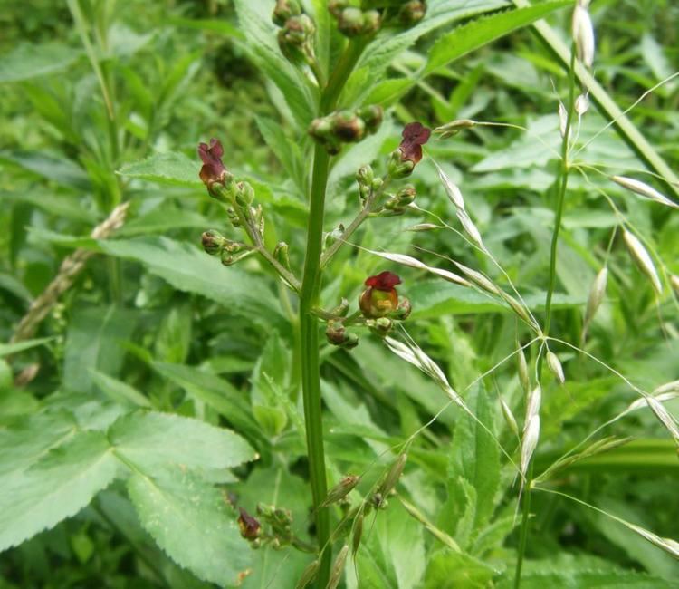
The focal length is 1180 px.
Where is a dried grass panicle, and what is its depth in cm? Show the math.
Pixel: (67, 276)
Edges: (13, 342), (127, 202)
Span in pixels = √((127 - 13)² + (342 - 202)²) = 181 px
True span ≈ 5.9 cm
Distance = focal length · true span / span in pixels = 1180 · 5.9 / 181 = 38.5 cm
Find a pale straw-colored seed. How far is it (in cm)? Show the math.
Pixel: (421, 266)
Edges: (367, 249), (470, 284)
Span in pixels = √((470 - 367)² + (284 - 249)²) = 109 px
True span ≈ 2.3 cm
Distance = focal length · true span / span in pixels = 1180 · 2.3 / 109 = 24.9 cm
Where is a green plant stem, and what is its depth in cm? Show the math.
Pixel: (309, 316)
Edges: (318, 584), (349, 44)
Span in pixels = √((349 - 318)² + (584 - 44)²) = 541 px
True span ≈ 11.0 cm
Distance = focal length · true span / span in pixels = 1180 · 11.0 / 541 = 24.0 cm
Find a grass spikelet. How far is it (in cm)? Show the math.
Pixel: (643, 260)
Edges: (625, 229), (661, 294)
Span in pixels = √((661 - 625)² + (294 - 229)²) = 74 px
True span ≈ 1.6 cm
Distance = focal length · true span / span in pixels = 1180 · 1.6 / 74 = 25.5 cm
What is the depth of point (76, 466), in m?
0.29
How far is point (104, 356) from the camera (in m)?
0.41
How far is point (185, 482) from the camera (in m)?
0.29
